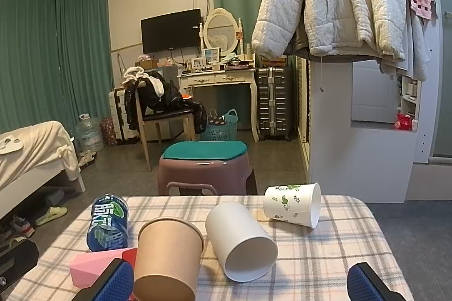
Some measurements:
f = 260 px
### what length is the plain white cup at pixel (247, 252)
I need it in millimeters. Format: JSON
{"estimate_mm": 114}

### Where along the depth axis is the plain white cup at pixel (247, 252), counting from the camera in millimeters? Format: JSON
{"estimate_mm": 320}

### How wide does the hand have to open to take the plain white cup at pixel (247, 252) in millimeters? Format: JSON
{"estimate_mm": 66}

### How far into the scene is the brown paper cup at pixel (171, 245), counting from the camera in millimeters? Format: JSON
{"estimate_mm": 277}

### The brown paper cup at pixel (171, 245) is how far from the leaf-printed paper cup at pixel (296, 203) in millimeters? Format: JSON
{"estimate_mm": 196}

